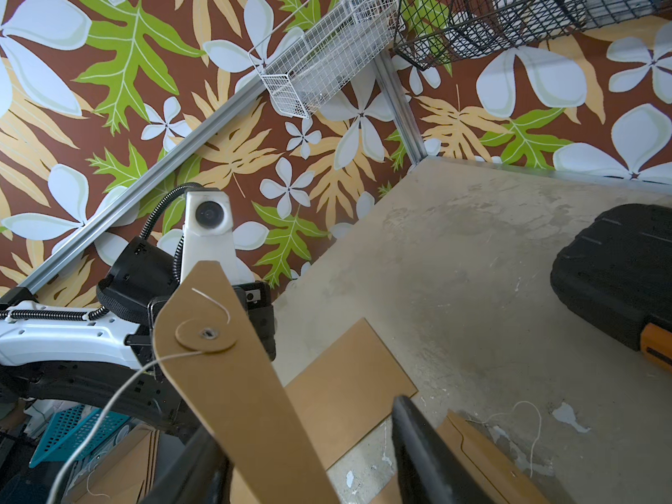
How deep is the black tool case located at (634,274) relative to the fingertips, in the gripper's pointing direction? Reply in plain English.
Depth-wise, along the approach, the black tool case located at (634,274) lies in front of the fingers by 20.3 cm.
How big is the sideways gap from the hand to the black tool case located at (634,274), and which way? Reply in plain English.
The lateral move that lines the hand up with the black tool case located at (634,274) is 34.7 cm right.
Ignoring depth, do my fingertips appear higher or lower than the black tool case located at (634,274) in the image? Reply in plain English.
The fingertips are lower in the image.
